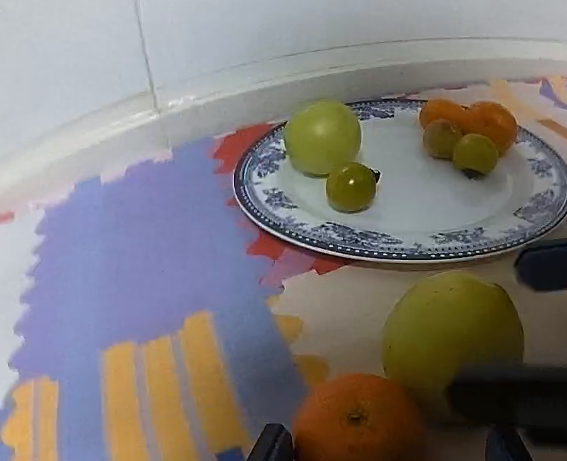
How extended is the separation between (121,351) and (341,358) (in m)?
0.104

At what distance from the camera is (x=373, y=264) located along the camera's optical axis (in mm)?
208

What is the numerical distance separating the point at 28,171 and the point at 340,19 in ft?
0.933

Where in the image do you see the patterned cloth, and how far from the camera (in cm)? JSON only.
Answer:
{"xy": [125, 295], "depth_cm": 22.5}

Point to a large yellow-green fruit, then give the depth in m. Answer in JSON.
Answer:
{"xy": [451, 329], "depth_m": 0.118}

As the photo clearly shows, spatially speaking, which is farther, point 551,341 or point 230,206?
point 230,206

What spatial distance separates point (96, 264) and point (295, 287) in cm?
13.3

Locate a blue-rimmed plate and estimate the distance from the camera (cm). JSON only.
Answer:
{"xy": [543, 211], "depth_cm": 20.9}

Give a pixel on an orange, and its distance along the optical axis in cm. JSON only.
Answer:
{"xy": [359, 440], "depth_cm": 10.2}

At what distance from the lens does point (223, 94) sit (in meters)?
0.350

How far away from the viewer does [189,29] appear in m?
0.318

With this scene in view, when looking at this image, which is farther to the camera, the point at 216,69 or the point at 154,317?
the point at 216,69

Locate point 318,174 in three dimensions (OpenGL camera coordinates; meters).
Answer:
(0.021, 0.036, -0.278)

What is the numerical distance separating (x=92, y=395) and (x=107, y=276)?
84 mm

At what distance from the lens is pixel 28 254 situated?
288 mm

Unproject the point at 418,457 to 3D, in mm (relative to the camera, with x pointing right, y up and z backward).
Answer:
(36, -62, -103)

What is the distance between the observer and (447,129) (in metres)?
0.275

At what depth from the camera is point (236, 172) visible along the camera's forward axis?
28.2 centimetres

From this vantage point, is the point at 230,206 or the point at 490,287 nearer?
the point at 490,287

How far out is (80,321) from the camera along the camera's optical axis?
215 mm

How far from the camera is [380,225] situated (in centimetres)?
22.7
